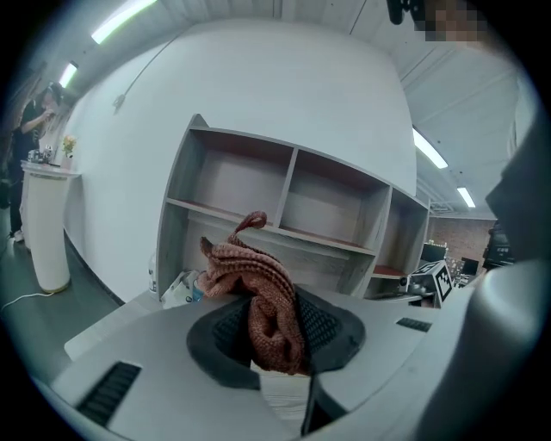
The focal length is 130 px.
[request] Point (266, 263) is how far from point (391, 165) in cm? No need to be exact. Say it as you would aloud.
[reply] Seventy-two centimetres.
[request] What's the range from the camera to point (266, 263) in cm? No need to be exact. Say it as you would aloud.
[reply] Nine centimetres.
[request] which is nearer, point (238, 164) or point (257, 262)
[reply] Point (257, 262).
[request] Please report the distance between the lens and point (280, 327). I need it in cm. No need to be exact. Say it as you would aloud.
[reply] Nine centimetres.
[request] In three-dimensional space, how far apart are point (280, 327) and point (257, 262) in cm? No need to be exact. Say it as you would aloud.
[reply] Six centimetres.
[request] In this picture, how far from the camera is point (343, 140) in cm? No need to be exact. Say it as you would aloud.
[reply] Forty-four centimetres.
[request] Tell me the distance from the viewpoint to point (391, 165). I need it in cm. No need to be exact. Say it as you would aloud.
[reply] Forty-six centimetres.
